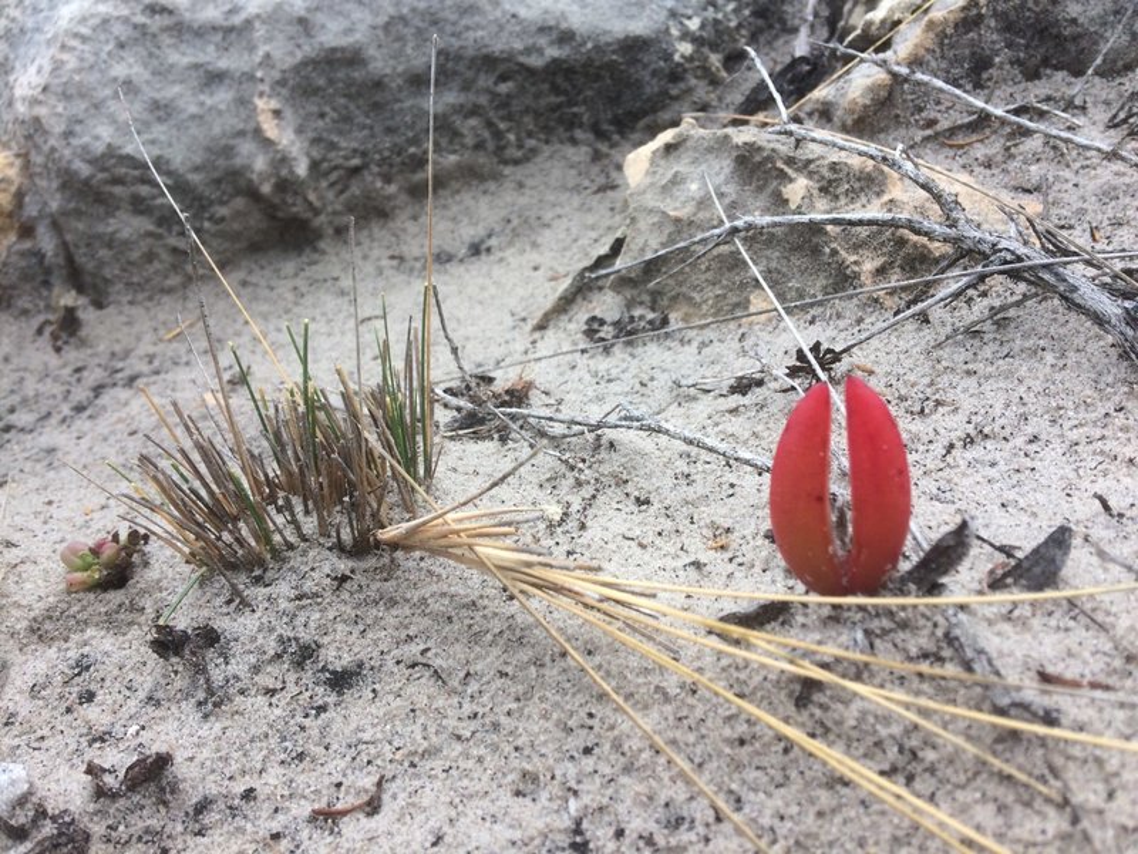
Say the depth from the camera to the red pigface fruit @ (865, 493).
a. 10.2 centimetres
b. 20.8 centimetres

b. 20.8 centimetres

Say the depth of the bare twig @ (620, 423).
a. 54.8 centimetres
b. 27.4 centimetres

b. 27.4 centimetres

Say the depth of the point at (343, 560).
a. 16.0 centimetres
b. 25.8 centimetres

b. 25.8 centimetres

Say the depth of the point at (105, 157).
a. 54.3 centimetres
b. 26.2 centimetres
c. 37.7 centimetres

c. 37.7 centimetres

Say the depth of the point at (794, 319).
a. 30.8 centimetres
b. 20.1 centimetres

a. 30.8 centimetres

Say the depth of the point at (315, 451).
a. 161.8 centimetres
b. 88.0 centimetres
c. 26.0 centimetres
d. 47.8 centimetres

c. 26.0 centimetres

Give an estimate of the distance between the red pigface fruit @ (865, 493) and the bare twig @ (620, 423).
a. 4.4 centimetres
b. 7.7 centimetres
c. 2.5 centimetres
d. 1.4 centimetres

b. 7.7 centimetres

